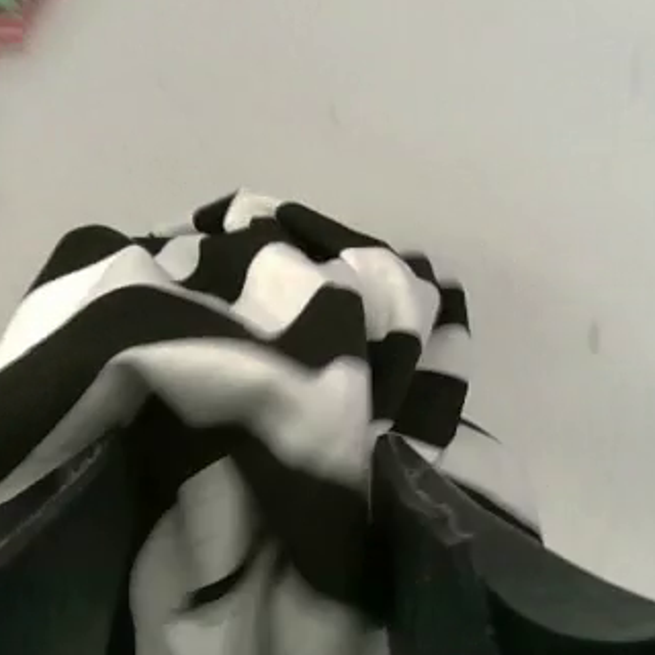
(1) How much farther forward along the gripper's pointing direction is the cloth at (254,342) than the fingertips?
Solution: 1.1 cm.
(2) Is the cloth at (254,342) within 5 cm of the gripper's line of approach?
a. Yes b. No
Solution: a
